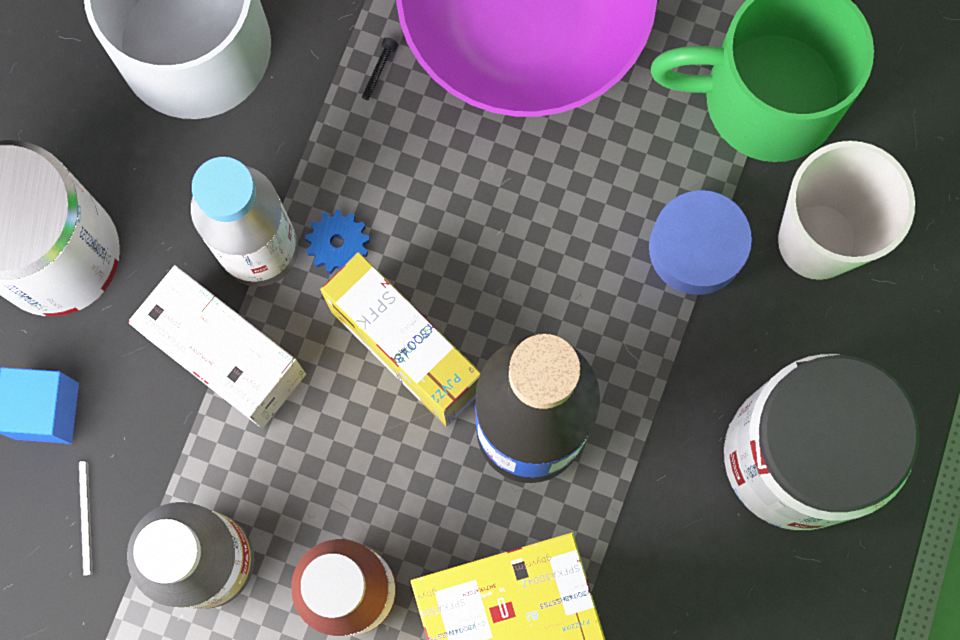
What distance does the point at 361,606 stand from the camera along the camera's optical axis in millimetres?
823

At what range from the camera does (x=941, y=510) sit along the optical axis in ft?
5.566

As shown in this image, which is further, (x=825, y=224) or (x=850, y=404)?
(x=825, y=224)

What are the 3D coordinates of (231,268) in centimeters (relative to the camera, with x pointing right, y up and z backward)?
(-13.6, 2.8, -92.2)

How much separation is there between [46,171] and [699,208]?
0.354m

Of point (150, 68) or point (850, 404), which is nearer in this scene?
point (850, 404)

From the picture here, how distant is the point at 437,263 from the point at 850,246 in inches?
9.30

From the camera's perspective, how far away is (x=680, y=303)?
96.0 centimetres

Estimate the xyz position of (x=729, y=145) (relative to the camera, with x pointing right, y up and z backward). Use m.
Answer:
(0.144, 0.101, -0.976)

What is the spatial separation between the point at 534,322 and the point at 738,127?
158mm

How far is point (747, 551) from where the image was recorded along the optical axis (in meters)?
0.937

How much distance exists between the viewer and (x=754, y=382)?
0.954 m

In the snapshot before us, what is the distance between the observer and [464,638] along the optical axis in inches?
28.51

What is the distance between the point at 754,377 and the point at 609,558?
13.1 cm

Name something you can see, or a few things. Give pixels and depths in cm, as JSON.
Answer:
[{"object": "cylinder", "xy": [699, 242], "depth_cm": 94.1}, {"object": "bottle", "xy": [243, 222], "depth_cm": 84.9}]

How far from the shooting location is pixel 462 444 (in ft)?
3.103

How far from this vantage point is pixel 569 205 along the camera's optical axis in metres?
0.970
